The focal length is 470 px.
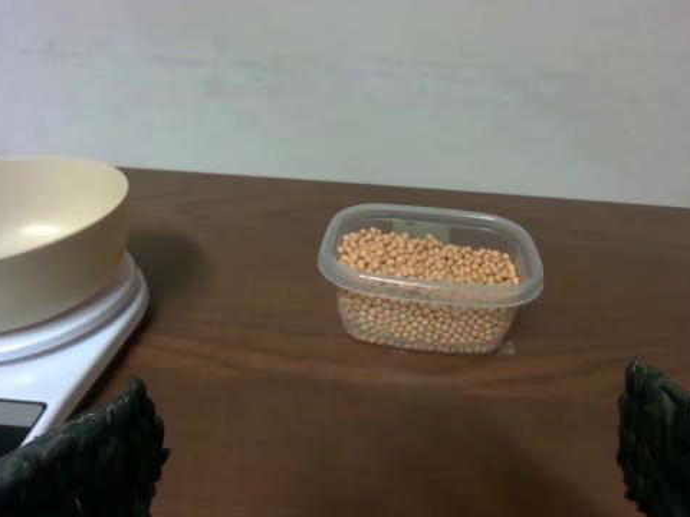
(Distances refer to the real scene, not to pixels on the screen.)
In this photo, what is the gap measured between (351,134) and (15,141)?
444mm

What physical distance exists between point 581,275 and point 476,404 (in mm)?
213

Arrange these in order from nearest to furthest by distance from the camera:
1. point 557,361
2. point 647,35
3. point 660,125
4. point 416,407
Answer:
point 416,407
point 557,361
point 647,35
point 660,125

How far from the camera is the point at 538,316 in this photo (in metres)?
0.39

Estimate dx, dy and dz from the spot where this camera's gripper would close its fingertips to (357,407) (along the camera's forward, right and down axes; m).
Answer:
(0.212, 0.002, 0.063)

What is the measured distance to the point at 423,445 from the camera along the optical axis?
0.28 meters

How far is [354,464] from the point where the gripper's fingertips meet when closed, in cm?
19.5

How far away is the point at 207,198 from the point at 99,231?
0.28 m

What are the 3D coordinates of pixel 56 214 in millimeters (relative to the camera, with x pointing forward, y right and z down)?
(393, -233, -36)

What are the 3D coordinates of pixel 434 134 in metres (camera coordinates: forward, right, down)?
(0.573, 0.113, -0.155)

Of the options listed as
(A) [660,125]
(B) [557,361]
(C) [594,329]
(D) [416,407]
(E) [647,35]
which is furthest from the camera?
(A) [660,125]

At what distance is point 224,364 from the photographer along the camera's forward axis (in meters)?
0.34

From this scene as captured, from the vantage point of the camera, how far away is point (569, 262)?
462mm

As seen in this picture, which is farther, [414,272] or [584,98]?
[584,98]

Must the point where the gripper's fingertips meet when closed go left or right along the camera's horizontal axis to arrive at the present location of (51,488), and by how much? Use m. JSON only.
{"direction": "left", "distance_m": 0.050}

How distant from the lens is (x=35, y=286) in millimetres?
280

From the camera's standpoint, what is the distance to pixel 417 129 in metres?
0.57

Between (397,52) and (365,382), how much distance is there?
382 millimetres

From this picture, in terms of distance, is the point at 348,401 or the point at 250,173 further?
the point at 250,173

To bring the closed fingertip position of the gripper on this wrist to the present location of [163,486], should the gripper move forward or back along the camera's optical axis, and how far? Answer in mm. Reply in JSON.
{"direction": "forward", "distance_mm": 166}

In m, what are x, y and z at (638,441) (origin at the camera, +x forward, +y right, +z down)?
(0.078, 0.052, 0.032)

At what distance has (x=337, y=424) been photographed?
0.966 feet

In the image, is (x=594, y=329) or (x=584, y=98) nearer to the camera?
(x=594, y=329)

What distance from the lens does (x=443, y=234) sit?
390 mm

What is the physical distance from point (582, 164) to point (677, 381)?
0.33 metres

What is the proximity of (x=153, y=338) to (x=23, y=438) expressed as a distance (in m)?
0.11

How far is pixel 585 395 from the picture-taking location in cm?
31.2
